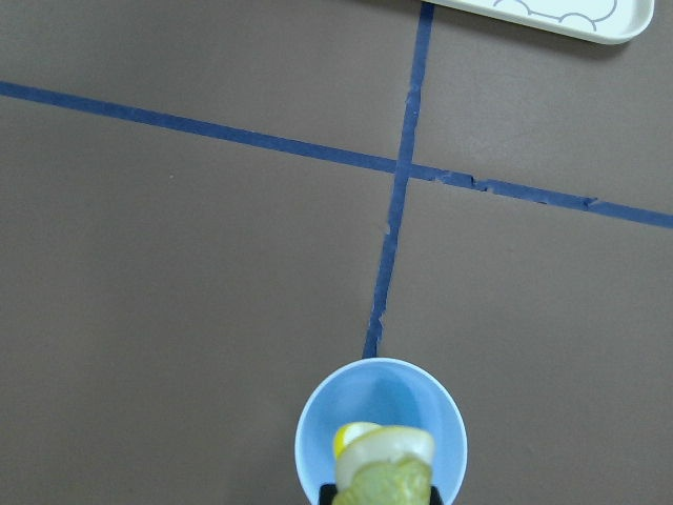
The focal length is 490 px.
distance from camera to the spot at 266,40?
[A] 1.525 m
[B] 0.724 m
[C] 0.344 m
[C]
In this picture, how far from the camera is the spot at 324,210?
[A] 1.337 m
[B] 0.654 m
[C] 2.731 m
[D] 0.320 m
[D]
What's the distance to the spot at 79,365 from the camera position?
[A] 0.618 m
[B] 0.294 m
[B]
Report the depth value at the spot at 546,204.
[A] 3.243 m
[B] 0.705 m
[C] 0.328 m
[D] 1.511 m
[C]
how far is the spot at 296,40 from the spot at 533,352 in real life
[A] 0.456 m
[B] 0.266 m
[B]
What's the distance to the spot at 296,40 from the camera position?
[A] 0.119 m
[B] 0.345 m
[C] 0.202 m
[B]
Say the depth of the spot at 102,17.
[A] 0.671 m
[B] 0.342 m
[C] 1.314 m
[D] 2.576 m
[B]
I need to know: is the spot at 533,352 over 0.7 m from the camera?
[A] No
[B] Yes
[A]
